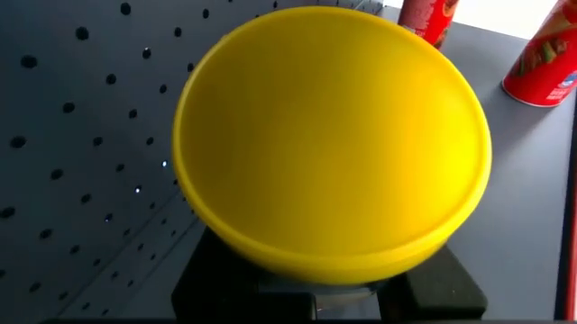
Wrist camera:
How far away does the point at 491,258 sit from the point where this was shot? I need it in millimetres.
236 millimetres
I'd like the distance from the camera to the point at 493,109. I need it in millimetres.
339 millimetres
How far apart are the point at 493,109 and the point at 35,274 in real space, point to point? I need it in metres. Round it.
0.44 metres
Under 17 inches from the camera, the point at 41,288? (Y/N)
Y
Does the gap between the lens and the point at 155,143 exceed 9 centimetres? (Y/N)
Y
